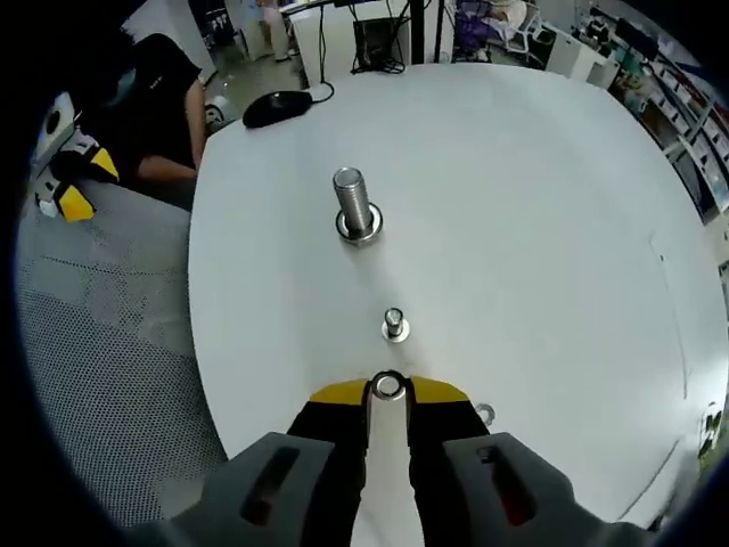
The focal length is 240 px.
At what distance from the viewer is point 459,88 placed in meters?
0.282

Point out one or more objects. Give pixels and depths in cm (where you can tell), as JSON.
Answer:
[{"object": "larger bolt", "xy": [355, 205], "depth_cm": 15.6}, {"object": "washer", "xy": [388, 386]}, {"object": "small threaded stud", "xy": [394, 324]}, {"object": "white bench", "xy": [547, 205], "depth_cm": 20.2}]

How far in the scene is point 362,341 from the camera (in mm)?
177

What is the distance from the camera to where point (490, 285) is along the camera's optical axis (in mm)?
182

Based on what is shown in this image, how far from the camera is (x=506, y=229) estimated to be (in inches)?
7.73

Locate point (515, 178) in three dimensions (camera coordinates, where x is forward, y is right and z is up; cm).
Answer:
(21.5, 15.0, 10.3)

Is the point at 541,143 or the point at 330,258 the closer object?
the point at 330,258

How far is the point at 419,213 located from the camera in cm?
20.8

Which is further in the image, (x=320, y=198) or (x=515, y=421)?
(x=320, y=198)

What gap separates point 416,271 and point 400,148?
143mm

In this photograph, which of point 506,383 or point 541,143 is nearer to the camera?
point 506,383

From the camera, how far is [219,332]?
0.189 metres

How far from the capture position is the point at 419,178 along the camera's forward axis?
221 millimetres

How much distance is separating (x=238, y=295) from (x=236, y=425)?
0.124m

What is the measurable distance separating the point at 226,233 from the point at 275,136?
154mm

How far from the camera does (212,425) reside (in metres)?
0.166

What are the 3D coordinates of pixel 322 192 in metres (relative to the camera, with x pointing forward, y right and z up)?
(0.226, -0.053, 0.081)

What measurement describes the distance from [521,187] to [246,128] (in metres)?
0.396
